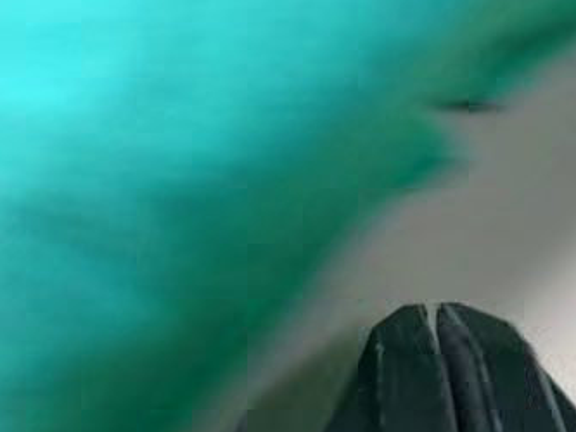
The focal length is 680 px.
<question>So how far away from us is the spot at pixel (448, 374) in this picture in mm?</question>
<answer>72 millimeters</answer>
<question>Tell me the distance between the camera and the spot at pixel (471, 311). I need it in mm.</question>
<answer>78 millimeters</answer>
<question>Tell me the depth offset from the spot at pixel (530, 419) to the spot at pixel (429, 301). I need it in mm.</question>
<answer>39 millimeters</answer>
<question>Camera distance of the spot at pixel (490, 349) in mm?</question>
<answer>71 millimeters</answer>
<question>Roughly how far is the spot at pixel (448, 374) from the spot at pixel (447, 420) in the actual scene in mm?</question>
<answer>8 millimeters</answer>
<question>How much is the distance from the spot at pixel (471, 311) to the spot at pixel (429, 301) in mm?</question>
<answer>24 millimeters</answer>
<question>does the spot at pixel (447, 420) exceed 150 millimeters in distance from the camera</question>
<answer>Nope</answer>
